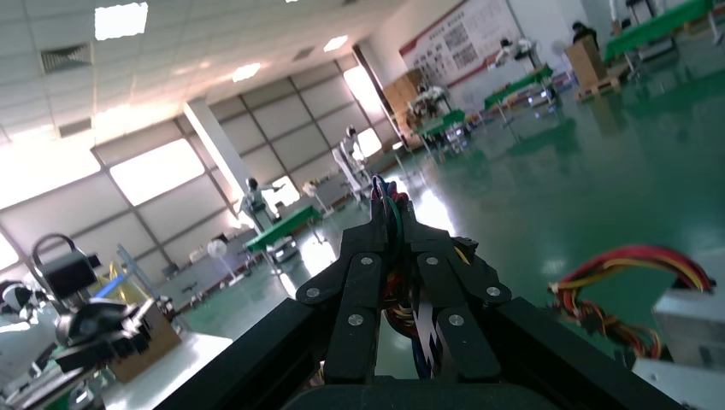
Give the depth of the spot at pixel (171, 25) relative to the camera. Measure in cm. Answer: 469.8
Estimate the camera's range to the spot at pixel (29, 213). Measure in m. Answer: 6.029
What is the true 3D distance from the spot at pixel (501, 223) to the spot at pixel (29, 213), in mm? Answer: 7227
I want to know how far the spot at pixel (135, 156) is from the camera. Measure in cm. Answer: 704.7
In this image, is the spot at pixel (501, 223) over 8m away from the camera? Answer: no
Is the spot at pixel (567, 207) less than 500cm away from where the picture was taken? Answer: yes
